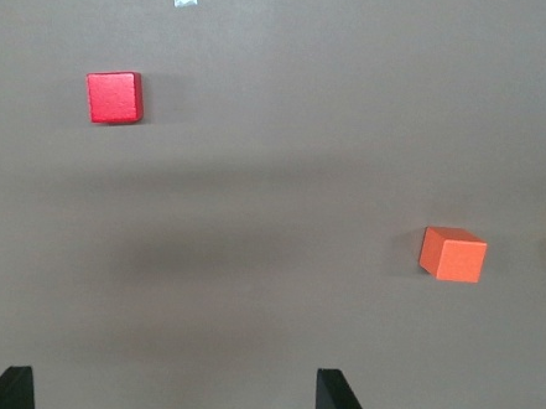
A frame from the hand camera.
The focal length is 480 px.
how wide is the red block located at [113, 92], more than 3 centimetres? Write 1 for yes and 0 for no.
1
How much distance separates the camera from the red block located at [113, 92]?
483 millimetres from the camera.
